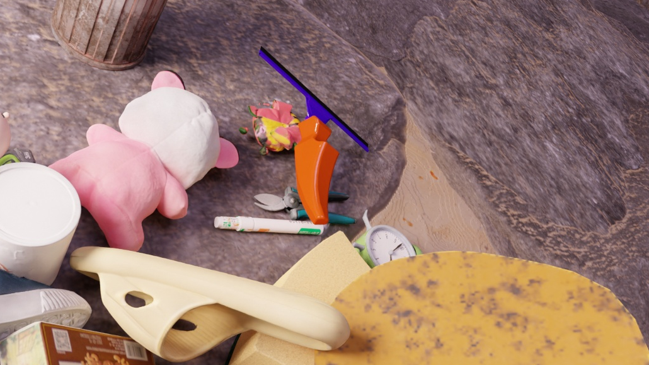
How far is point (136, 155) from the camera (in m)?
0.58
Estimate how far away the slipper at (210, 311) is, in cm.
50.1
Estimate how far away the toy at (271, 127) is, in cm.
77.9
